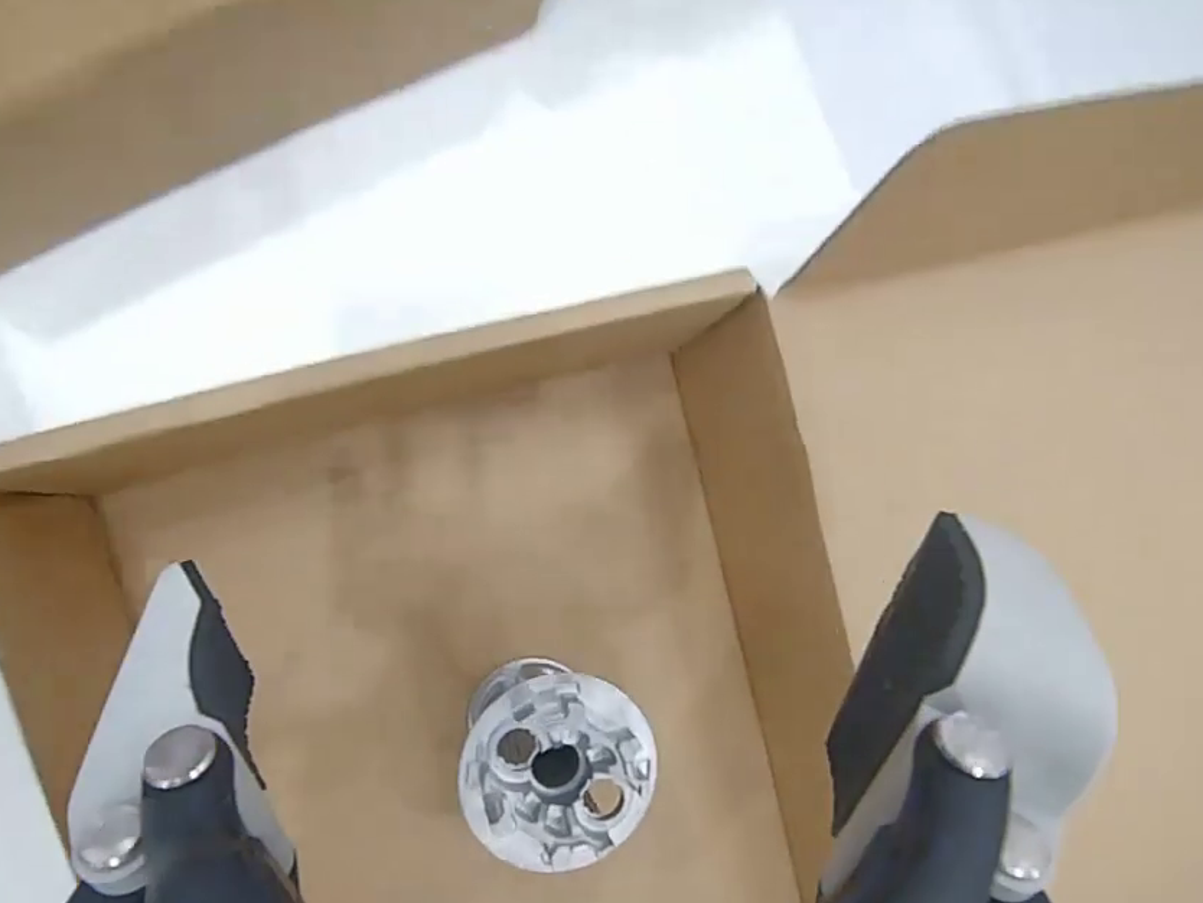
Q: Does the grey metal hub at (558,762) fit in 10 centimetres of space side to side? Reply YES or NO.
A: YES.
